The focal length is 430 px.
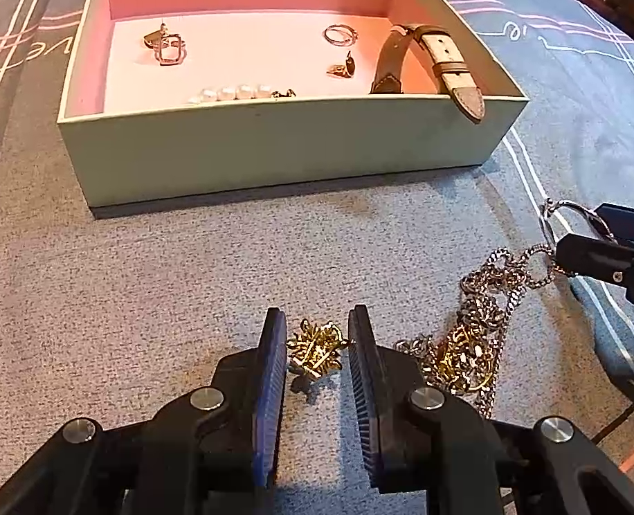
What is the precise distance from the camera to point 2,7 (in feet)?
0.739

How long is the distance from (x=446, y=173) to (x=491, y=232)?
0.039 m

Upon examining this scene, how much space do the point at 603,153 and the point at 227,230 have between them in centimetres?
26.4

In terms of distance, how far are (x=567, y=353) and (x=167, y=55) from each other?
0.834ft

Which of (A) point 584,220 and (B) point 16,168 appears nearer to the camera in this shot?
(B) point 16,168

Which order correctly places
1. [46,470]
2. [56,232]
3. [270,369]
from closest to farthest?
[46,470] < [270,369] < [56,232]

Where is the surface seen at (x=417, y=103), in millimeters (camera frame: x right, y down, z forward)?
(40, -60, 156)

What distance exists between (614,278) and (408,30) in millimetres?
145

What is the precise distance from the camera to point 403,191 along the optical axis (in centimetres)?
19.2

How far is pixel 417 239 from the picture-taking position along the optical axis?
0.178 m

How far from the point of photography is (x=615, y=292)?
0.598 feet

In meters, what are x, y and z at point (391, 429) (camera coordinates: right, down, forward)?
(0.014, 0.034, 0.078)

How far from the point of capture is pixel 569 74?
0.990ft

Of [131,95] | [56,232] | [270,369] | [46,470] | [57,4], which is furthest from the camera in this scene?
[57,4]

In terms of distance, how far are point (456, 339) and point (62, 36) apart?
11.20 inches

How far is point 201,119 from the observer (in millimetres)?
134

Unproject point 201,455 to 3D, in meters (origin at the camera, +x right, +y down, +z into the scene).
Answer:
(-0.021, 0.037, 0.071)

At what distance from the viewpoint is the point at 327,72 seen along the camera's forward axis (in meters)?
0.226

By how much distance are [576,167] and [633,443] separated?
17.1 cm

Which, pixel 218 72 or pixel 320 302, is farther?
pixel 218 72

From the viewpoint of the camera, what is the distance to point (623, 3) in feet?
4.467

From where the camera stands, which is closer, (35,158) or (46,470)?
(46,470)

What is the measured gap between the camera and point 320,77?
0.729ft
